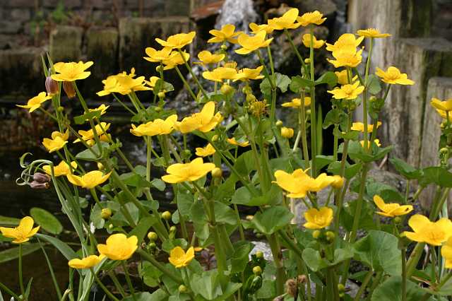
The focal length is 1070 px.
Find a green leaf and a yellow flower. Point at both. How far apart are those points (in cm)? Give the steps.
Green leaf: at (379, 252), depth ≈ 94.4 cm
Yellow flower: at (301, 182), depth ≈ 86.7 cm
Offset across the image ≈ 9.8 cm
Depth offset = 94.4 - 86.7 = 7.7 cm
Total distance = √(offset across the image² + depth offset²) = √(9.8² + 7.7²) = 12.5 cm
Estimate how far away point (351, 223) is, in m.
1.012
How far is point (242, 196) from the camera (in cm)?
95.4
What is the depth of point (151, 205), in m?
1.038
